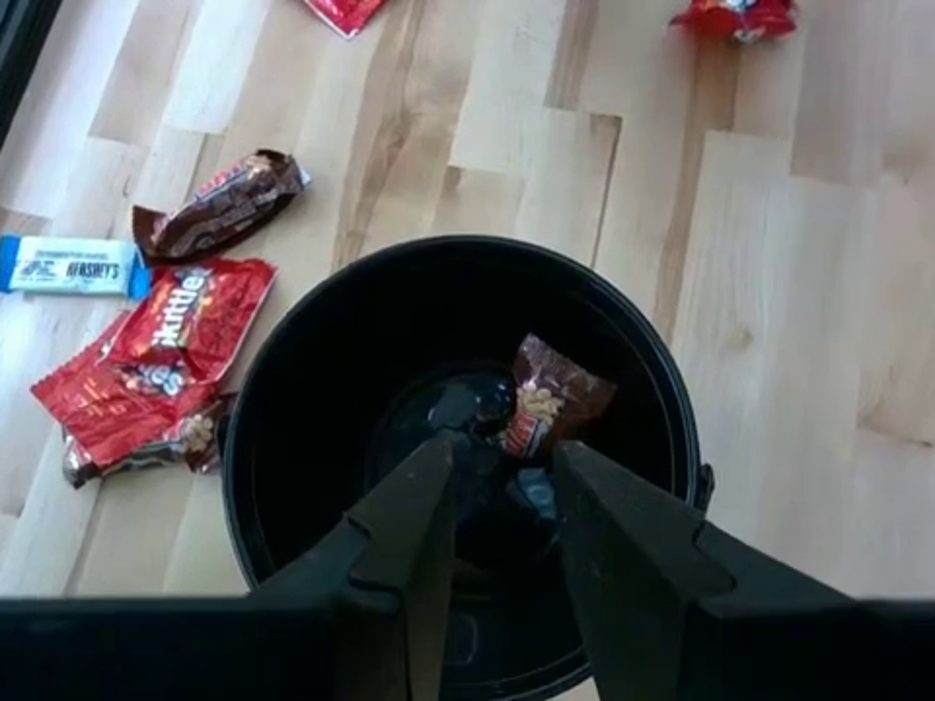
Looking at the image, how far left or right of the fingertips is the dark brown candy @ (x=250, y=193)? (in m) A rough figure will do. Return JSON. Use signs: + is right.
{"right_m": -0.11}
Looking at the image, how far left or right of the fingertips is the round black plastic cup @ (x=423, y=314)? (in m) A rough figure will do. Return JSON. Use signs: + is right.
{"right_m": -0.02}
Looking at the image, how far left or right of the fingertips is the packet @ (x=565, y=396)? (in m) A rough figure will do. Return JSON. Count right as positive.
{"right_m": 0.03}
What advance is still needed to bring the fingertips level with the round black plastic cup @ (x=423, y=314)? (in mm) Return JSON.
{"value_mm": 150}
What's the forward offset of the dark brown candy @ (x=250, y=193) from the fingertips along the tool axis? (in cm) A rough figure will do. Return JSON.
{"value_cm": 24}
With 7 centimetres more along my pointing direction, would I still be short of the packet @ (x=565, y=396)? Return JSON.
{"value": true}
